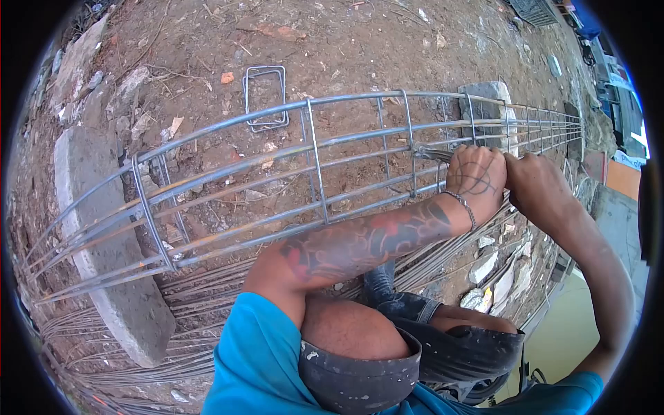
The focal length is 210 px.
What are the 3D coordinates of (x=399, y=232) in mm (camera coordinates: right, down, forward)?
(64, 19, 195)

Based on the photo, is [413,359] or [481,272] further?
[481,272]

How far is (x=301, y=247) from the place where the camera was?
7.90 inches

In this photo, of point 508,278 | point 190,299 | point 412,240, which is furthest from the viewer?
point 508,278

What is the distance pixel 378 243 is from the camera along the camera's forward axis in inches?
7.70

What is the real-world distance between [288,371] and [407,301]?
0.387 m

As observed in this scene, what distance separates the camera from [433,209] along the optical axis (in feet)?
0.651

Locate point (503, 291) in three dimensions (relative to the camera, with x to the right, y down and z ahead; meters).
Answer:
(1.004, 0.462, 0.875)

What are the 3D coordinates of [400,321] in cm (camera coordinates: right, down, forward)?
(15.1, 24.1, 40.8)

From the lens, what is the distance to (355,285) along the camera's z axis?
1.971 feet

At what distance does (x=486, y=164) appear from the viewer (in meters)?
0.185

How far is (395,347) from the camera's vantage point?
0.458 ft

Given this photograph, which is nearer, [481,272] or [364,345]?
[364,345]

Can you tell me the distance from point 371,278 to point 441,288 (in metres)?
0.468

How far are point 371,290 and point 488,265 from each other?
700 mm

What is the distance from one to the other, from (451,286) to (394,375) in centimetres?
86.6

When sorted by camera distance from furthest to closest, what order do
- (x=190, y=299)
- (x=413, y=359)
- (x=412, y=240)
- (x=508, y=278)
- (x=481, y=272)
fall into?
(x=508, y=278) > (x=481, y=272) > (x=190, y=299) > (x=412, y=240) > (x=413, y=359)

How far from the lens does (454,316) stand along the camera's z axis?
0.342 meters

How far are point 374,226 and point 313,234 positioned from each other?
0.198ft

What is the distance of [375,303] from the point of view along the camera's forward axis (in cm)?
49.6

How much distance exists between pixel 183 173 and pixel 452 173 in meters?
0.553

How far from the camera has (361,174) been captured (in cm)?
56.4
